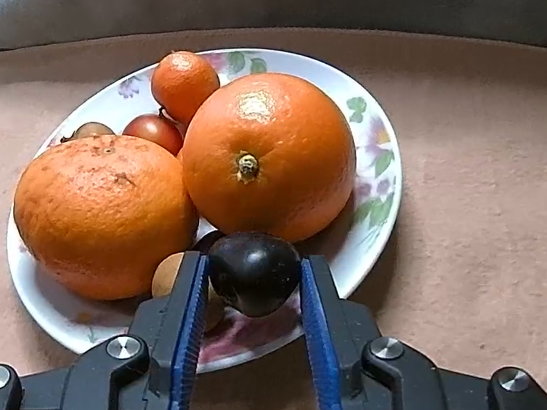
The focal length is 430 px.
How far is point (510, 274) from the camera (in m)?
0.146
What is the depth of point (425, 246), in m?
0.164
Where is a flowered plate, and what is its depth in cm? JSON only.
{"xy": [352, 241], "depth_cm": 14.9}
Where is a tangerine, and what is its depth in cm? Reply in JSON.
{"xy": [267, 156], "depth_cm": 12.7}
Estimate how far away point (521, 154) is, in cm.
18.4
